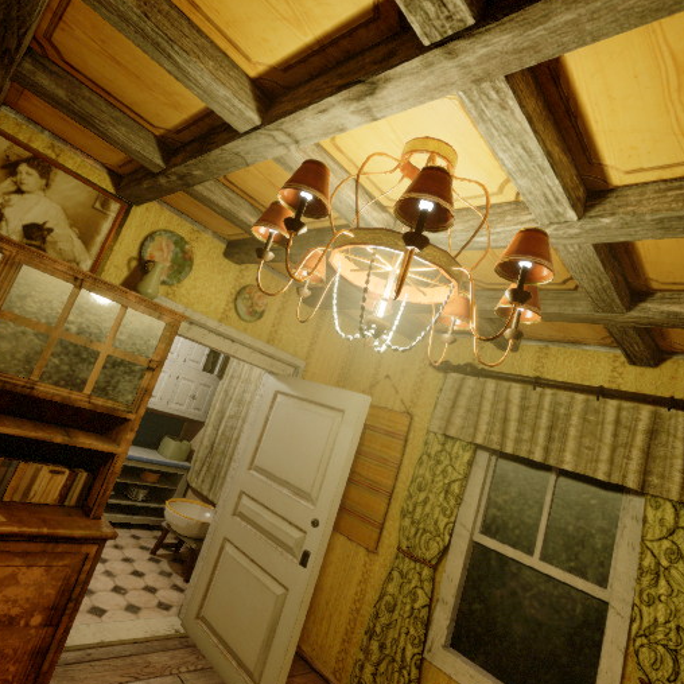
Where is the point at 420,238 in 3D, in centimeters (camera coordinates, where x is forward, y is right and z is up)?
(104, 19, 25)

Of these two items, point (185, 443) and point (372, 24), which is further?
point (185, 443)

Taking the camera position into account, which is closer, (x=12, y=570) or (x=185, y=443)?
(x=12, y=570)

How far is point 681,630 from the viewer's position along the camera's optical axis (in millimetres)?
2232

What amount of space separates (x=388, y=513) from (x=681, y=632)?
1.86 meters

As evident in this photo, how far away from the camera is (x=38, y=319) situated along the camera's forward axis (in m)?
2.09

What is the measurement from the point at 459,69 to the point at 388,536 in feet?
10.8

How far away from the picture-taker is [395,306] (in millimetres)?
3149

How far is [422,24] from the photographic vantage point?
3.29 feet

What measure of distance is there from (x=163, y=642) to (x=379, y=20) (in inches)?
155

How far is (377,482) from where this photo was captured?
3699 mm

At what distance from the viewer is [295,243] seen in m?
2.68

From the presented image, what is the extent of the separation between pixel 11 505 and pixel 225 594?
1674mm

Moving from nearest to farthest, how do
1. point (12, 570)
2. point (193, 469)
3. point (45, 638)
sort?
point (12, 570) → point (45, 638) → point (193, 469)

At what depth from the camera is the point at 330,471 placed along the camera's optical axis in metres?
2.99

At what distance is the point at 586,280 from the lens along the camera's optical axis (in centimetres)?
196

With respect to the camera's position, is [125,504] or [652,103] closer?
[652,103]

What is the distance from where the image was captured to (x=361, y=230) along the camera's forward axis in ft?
4.48

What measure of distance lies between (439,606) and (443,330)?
2070mm

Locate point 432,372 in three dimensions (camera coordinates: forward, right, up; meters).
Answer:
(3.76, 0.78, -0.25)

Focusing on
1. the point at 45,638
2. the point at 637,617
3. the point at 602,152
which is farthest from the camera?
the point at 637,617

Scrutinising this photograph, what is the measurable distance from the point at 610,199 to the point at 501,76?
703 mm

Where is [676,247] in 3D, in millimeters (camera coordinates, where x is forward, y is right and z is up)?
(1718, 1303, 374)
